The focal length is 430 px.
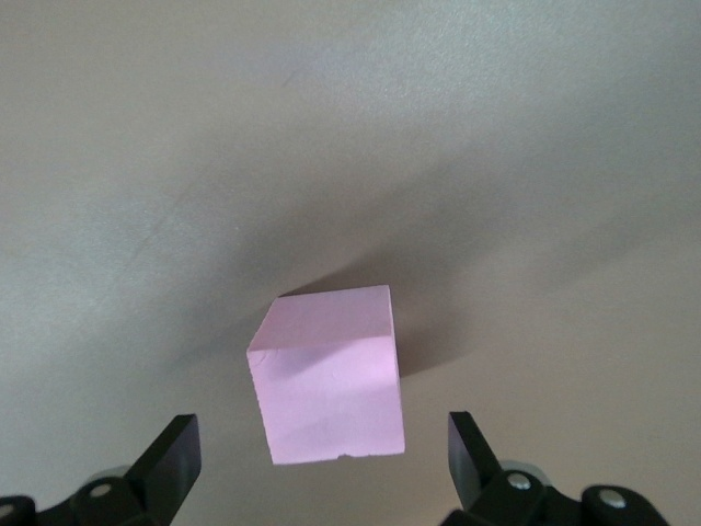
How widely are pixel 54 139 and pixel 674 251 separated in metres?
0.321

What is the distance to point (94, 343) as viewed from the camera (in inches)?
9.82

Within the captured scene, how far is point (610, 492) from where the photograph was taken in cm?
9.6

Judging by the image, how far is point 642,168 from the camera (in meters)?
0.204

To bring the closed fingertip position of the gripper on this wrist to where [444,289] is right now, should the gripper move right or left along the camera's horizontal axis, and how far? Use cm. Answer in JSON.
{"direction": "right", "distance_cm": 6.0}

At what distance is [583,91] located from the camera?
19.4cm

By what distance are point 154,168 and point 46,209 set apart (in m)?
0.066

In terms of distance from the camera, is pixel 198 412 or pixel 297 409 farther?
pixel 198 412

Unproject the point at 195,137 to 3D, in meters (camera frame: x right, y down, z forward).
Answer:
(-0.078, -0.063, 0.208)

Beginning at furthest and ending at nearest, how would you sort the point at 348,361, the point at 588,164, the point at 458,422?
the point at 588,164, the point at 348,361, the point at 458,422

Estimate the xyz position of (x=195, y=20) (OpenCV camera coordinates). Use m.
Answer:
(-0.072, -0.111, 0.191)

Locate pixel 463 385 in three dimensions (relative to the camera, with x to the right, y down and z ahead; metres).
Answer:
(0.065, 0.071, 0.248)

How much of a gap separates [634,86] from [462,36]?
3.26 inches

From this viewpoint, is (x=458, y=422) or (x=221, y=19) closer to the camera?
(x=458, y=422)

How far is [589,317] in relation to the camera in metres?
0.230

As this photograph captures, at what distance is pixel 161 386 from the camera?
0.845ft

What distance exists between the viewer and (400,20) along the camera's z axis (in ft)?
0.617

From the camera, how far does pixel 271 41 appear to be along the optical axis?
193mm

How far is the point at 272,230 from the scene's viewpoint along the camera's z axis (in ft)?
0.731

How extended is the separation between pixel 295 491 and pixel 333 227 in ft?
0.598

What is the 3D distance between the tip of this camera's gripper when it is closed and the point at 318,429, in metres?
0.034

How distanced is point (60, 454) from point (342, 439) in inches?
8.28

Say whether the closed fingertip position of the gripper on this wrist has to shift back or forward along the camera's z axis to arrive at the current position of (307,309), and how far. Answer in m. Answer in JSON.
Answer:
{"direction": "forward", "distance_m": 0.051}

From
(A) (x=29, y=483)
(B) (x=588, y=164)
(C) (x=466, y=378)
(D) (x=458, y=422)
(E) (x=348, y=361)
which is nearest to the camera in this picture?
(D) (x=458, y=422)

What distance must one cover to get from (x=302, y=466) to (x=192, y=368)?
95 mm

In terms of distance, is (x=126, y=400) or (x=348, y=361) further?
(x=126, y=400)

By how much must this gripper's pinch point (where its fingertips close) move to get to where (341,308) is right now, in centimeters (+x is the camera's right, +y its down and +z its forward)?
(0.5, -3.8, 4.6)
